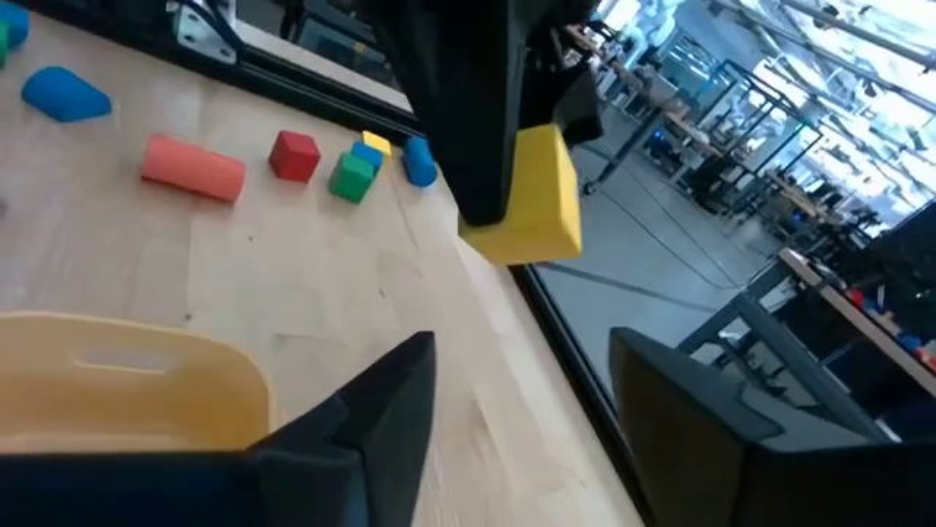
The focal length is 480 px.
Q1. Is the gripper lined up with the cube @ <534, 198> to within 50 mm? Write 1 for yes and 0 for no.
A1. 1

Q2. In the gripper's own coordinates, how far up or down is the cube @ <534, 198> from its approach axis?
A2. up by 27 mm

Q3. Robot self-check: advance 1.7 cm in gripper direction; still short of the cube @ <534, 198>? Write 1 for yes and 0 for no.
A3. 1

